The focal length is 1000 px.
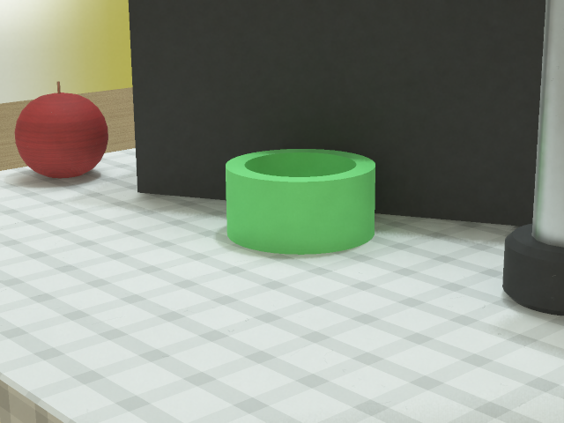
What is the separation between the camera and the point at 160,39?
75.3 centimetres

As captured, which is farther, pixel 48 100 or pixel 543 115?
pixel 48 100

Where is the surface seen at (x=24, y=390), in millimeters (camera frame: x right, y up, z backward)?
(-117, -81, -455)

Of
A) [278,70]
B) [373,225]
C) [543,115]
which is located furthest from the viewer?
[278,70]

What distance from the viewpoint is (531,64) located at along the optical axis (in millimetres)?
664

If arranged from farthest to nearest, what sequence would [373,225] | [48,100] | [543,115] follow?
[48,100], [373,225], [543,115]

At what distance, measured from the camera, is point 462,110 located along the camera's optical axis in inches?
27.06

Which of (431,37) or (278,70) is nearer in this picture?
(431,37)

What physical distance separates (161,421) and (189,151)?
371mm

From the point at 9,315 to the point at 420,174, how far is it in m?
0.308

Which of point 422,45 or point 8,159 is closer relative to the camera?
point 422,45

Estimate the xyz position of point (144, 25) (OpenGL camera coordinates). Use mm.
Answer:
(-104, 140, -756)

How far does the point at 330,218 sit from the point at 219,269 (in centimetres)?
8.0

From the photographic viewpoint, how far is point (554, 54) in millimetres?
519

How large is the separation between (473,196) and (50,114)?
1.146ft

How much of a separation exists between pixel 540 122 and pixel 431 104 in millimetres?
161

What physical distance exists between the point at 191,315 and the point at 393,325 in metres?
0.109

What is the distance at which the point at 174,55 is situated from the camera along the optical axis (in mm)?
753

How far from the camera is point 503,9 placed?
66.1cm

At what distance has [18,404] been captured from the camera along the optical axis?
46.0cm

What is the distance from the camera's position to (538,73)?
66.4 cm

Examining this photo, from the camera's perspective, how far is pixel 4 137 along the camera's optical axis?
4.493m

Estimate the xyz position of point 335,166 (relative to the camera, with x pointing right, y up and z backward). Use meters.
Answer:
(0.038, 0.032, -0.710)
